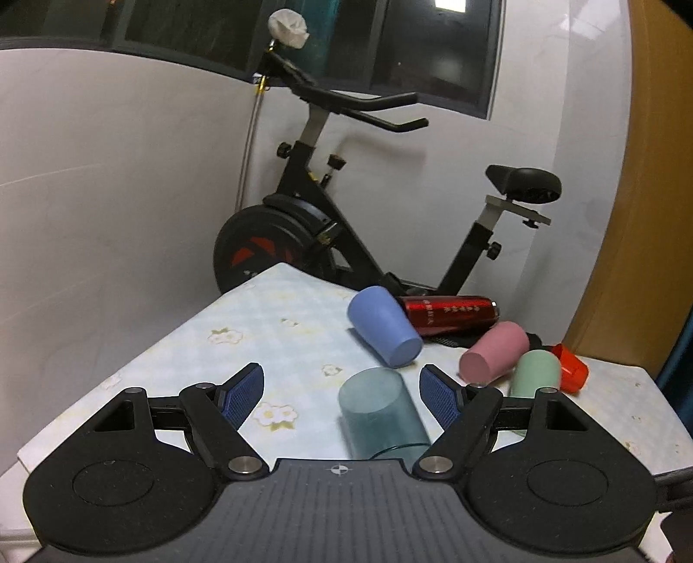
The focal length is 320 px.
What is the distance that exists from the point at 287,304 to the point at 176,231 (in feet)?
2.210

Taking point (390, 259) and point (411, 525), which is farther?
point (390, 259)

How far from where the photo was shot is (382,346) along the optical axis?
1.284 feet

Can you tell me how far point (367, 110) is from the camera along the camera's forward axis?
0.616 metres

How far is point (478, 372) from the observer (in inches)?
14.76

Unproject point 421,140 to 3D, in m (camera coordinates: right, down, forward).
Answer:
(0.270, -0.527, 1.026)

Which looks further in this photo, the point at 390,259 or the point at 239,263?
the point at 390,259

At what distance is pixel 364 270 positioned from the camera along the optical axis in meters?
0.959

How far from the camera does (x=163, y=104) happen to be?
70.8 centimetres

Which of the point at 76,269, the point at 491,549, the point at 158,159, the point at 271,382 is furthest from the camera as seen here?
the point at 158,159

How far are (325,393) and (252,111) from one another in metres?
1.187

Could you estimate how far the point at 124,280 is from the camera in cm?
78.0

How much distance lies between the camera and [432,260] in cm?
114.8

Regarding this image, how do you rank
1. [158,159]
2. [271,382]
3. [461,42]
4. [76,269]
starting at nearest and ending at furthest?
[271,382] → [76,269] → [158,159] → [461,42]

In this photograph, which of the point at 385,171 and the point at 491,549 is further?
the point at 385,171

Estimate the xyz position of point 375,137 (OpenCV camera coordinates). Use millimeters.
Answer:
(110, -547, 1068)

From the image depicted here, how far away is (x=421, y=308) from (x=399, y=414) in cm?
22.2

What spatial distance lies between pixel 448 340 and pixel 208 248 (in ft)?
3.173

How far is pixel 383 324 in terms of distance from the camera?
398 mm

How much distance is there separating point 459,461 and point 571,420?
4.4 centimetres

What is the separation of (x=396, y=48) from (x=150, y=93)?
932 millimetres

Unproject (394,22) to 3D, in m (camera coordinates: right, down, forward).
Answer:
(0.205, -1.094, 0.972)

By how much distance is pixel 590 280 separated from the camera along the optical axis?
1.771 feet
